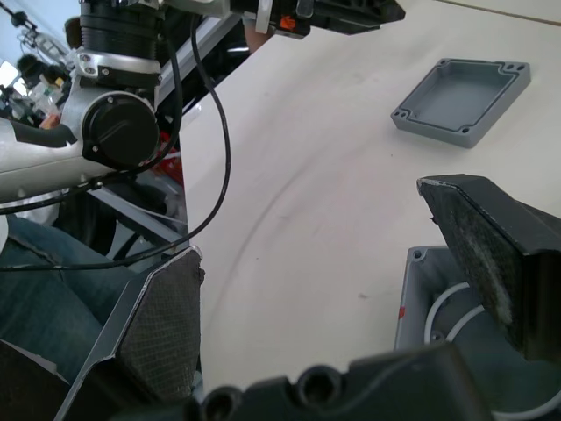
**How far from the camera would you say point [159, 390] is? Use a full sentence.**
From the viewpoint of this photo, point [159, 390] is 6.9 cm away.

**camera to point [280, 15] distance pls
Use a full sentence.**
Looking through the camera, point [280, 15] is about 26.8 cm away.

**What's the range from the camera to point [126, 130]? Use a full sentence.**
The depth at point [126, 130] is 28.8 cm.

**Point [470, 150] closer than point [76, 25]?**
Yes.

**Can you tell how far point [273, 382] is from the camera? Use a full sentence.**
The z-distance from the camera to point [273, 382] is 5.2 cm.

**If I'm looking through this camera, how far away is point [137, 17]? Use a full sentence.**
From the viewpoint of this photo, point [137, 17] is 27.4 cm away.

**What distance separates point [470, 150] from point [76, 25]? Use a full sentence.**
The segment joining point [470, 150] and point [76, 25] has a length of 34.5 cm.

